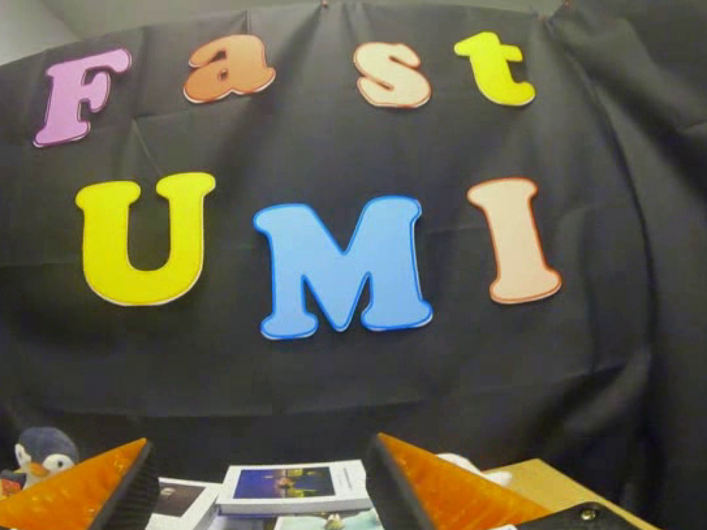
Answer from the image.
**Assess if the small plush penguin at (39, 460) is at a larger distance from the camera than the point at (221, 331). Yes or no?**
No.

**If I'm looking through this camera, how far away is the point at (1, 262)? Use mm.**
824 mm.

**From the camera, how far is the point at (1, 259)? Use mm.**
826 mm.

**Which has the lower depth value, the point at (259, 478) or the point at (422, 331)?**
The point at (259, 478).

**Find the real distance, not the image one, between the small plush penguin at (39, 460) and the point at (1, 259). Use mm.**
693 mm.

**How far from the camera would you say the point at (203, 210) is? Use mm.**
899 mm.

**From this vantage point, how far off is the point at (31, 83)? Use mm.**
941 mm.

